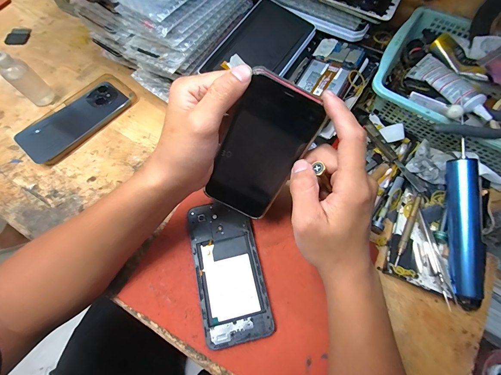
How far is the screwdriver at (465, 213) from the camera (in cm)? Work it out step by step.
Edge pixels: (461, 138), (469, 310)
Real span across the line of sight ≈ 19.7 cm
Apparent span = √((469 - 461)² + (310 - 138)²) = 172 px
Focal length ≈ 260 px
Depth = focal length · real span / apparent span = 260 · 19.7 / 172 = 29.8 cm
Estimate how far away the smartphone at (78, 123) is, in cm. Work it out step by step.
Edge pixels: (26, 153), (121, 91)
Real span across the line of sight ≈ 17.7 cm
Apparent span = √((121 - 26)² + (153 - 91)²) = 113 px
Depth = focal length · real span / apparent span = 260 · 17.7 / 113 = 40.7 cm
